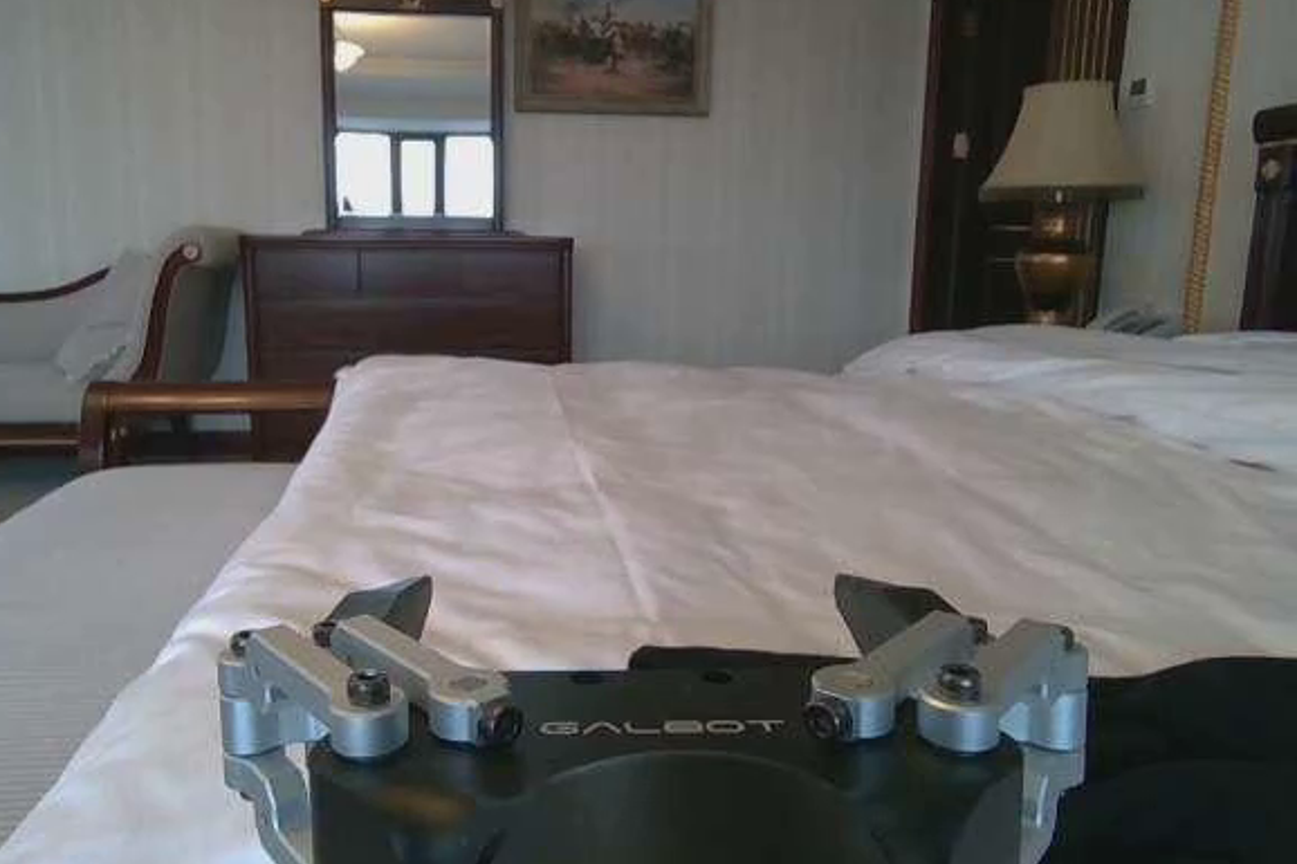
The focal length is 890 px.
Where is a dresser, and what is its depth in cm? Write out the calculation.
Location: (330, 299)
Edge pixels: (245, 310), (568, 296)
Span in pixels = √((568 - 245)² + (310 - 296)²) = 323 px
True span ≈ 112.2 cm
Depth = focal length · true span / span in pixels = 890 · 112.2 / 323 = 309.2 cm
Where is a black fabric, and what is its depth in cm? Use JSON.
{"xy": [1179, 826], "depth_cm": 33.6}
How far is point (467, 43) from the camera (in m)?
3.44
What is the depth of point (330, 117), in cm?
338.8
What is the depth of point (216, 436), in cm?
343.4
